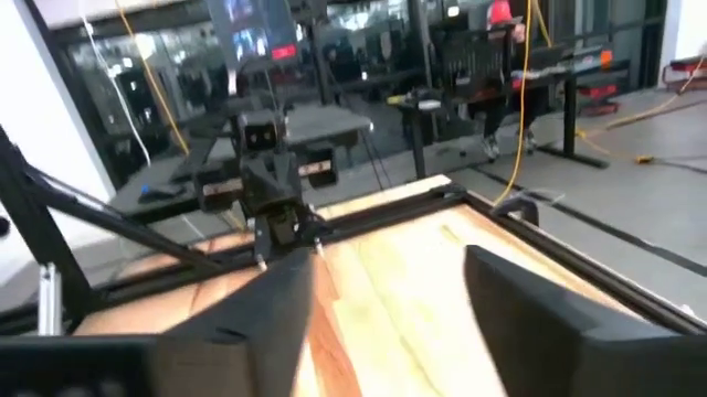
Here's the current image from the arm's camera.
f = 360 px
- Determine the additional camera distance of the spot at 655,129 over the spot at 496,96. A rough figure will do. Spell it out.
- Three feet
- How far off is the spot at 111,122 from whoever took this picture? A rough figure will do. Spell it out.
- Ten feet
- What's the z-distance of the spot at 93,203 from the camera? A rough figure will do. Spell it out.
- Two feet
- Depth-wise, which is further back, the spot at 494,113 or the spot at 538,292?
- The spot at 494,113
- what depth is the spot at 323,278 at
A rough figure will do. Spell it out.
- Two feet
